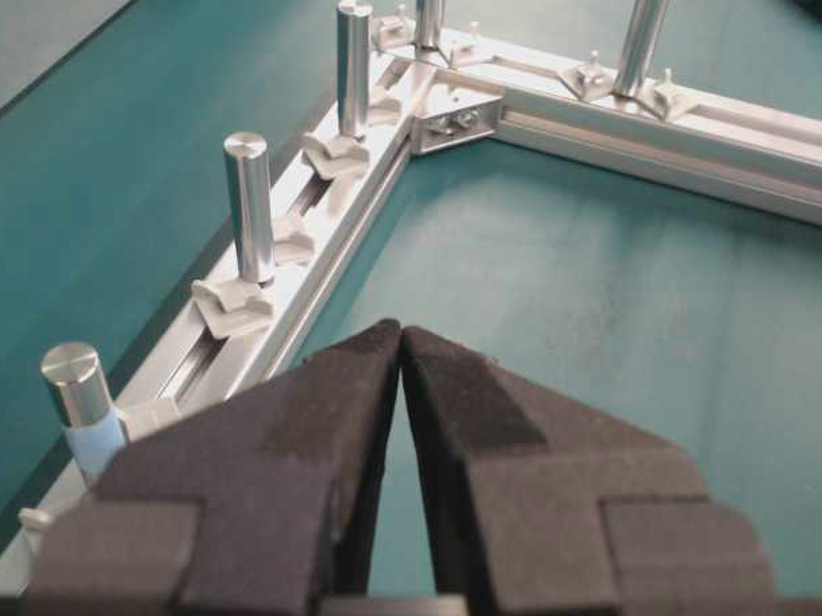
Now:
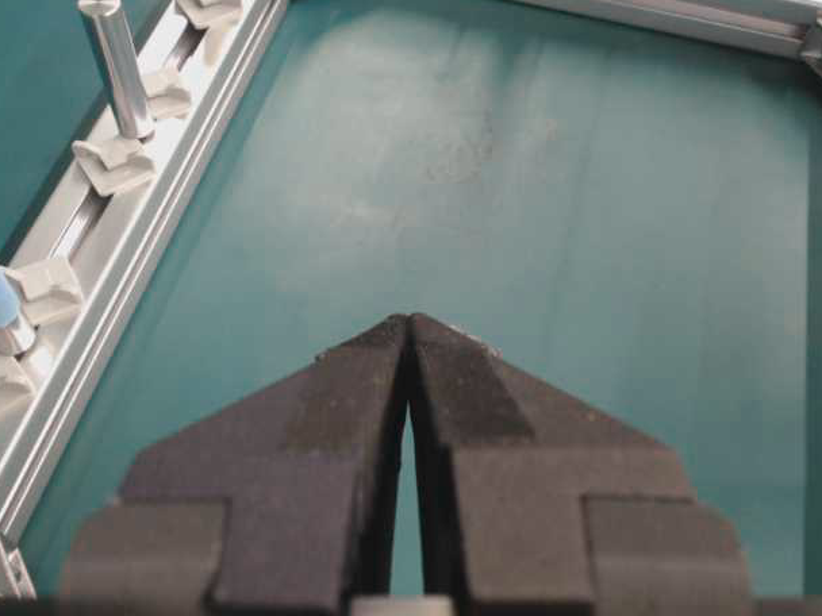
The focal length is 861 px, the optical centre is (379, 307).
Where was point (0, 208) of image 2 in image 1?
[103, 342]
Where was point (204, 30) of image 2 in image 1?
[330, 181]
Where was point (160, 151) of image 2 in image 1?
[279, 297]
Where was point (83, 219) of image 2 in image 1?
[192, 362]
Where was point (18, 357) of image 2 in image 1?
hidden
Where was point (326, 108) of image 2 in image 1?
[442, 267]
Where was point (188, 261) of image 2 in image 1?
hidden
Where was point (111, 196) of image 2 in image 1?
[226, 339]
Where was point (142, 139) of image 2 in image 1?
[262, 284]
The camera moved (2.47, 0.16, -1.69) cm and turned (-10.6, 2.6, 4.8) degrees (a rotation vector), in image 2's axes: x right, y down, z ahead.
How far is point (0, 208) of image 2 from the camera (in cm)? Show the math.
In image 1: (103, 342)
Lens distortion: small
Corrected for the turn = (103, 342) rotated by (10.6, -2.6, -4.8) degrees = (54, 207)
Shift in x = 54 - 0 = 54 px
Pixels from centre = 54 - 379 = -325 px
Depth = (focal length * move right - pixels from centre * move ahead) / shift = (861 * 2.47 - (-325) * (-1.69)) / 54 = (2126.67 - 549.25) / 54 = 1577.42 / 54 = 29.2 cm
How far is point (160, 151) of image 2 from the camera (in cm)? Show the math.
In image 1: (279, 297)
Lens distortion: small
Corrected for the turn = (279, 297) rotated by (10.6, -2.6, -4.8) degrees = (230, 145)
Shift in x = 230 - 160 = 70 px
Pixels from centre = 230 - 379 = -149 px
Depth = (focal length * move right - pixels from centre * move ahead) / shift = (861 * 2.47 - (-149) * (-1.69)) / 70 = (2126.67 - 251.81) / 70 = 1874.86 / 70 = 26.8 cm
